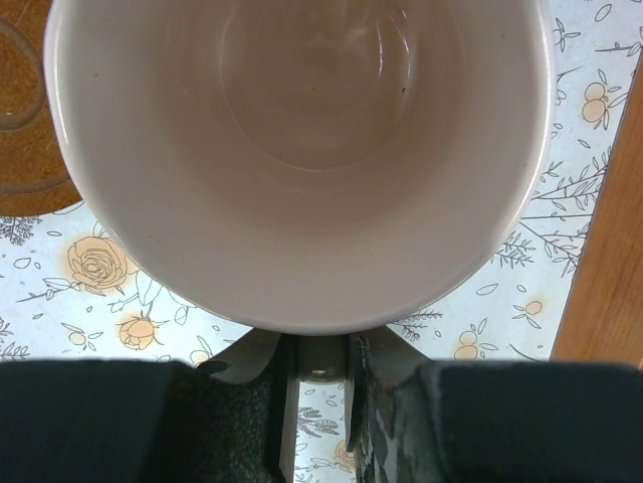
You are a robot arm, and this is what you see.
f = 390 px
> What's the depth of the dark brown coasters seen at column 21, row 132 in this frame? I need it in centimetres.
15.0 cm
> Tell me if point column 510, row 194 is farther away than the pale pink cup seen at column 301, row 150. Reply YES or NO.
NO
> What is the depth value of the orange divided tray seen at column 22, row 156? I need it in centimetres.
15.3 cm
